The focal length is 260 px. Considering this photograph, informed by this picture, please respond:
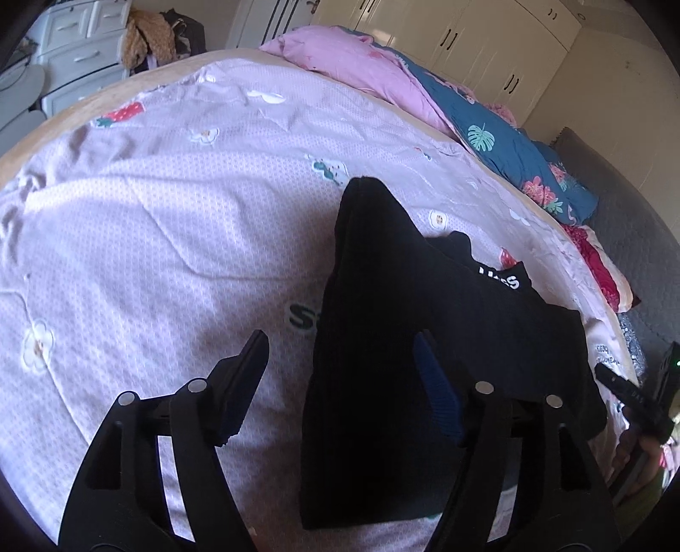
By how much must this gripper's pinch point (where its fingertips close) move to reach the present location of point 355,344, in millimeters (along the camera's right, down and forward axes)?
(9, 5, 8)

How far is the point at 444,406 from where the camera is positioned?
0.076 metres

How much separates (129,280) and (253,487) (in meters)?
0.132

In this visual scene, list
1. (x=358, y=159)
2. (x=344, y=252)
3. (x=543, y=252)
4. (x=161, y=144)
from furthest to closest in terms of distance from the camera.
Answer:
(x=543, y=252) > (x=358, y=159) > (x=161, y=144) > (x=344, y=252)

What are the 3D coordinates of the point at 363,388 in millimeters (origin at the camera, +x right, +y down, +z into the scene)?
(12, 61, 126)

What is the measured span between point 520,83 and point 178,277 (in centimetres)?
314.8

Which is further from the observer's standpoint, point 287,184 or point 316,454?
point 287,184

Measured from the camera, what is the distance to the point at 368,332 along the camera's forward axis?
14.4cm

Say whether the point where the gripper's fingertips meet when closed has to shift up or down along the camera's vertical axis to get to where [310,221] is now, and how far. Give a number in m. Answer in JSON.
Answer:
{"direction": "up", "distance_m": 0.075}

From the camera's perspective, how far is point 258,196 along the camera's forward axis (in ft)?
0.653

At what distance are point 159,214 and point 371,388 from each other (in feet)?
0.590

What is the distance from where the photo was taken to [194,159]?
18.5cm

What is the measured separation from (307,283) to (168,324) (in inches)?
3.72

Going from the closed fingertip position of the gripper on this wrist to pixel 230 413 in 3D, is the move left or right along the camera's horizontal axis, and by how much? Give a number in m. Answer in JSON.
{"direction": "left", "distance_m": 0.034}

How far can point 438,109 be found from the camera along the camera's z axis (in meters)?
0.818

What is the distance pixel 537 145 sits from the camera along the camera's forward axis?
117.5cm

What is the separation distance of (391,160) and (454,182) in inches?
6.22

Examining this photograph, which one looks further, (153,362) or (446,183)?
(446,183)

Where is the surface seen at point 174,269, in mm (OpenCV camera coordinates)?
(-101, -1, 138)

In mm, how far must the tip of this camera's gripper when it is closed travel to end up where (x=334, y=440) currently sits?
53

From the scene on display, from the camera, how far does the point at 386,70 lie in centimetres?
79.0

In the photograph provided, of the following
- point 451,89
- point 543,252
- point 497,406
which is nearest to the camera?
point 497,406

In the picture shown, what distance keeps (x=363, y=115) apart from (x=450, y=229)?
298mm

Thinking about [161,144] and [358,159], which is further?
[358,159]

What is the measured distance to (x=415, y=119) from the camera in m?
0.826

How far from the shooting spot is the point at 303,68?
80.9 centimetres

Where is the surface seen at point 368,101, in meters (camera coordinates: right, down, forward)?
(0.061, -0.361, 0.472)
